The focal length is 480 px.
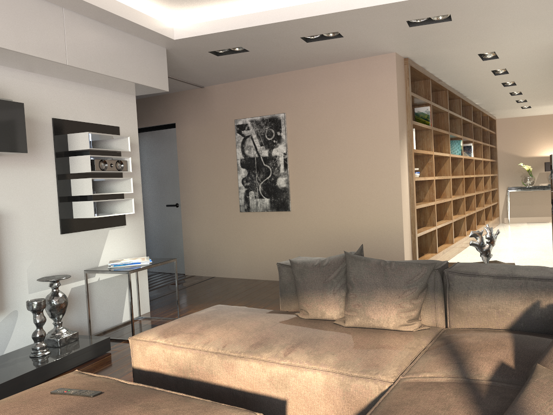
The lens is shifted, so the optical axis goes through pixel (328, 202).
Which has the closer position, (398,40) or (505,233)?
(398,40)

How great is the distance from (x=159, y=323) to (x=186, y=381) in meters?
2.02

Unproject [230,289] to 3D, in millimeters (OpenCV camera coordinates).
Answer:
(-1138, 1000, 5490)

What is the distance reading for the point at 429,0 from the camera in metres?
3.58

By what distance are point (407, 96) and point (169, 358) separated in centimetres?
381

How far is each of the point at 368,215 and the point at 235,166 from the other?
1912 mm

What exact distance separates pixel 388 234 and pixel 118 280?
270 centimetres

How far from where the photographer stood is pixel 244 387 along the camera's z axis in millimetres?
2203

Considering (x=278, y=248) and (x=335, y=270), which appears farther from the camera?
(x=278, y=248)

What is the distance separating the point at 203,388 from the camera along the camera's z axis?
232 cm

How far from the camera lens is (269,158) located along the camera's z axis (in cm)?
576

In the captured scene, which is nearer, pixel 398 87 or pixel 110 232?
pixel 110 232

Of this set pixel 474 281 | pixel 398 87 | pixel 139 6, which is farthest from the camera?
pixel 398 87

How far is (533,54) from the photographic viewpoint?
5.37m

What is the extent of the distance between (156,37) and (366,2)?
6.03ft

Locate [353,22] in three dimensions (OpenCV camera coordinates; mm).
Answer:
(209, -1510, 3992)

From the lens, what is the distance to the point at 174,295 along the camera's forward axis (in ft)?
17.4

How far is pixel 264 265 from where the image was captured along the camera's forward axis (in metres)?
5.92

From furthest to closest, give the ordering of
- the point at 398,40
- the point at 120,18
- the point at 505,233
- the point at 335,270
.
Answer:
the point at 505,233 > the point at 398,40 > the point at 120,18 > the point at 335,270

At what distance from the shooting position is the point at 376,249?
5211 millimetres

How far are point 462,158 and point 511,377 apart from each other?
20.7 feet

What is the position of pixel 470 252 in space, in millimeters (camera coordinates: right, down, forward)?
(2182, 758, 7308)

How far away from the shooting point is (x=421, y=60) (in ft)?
17.7
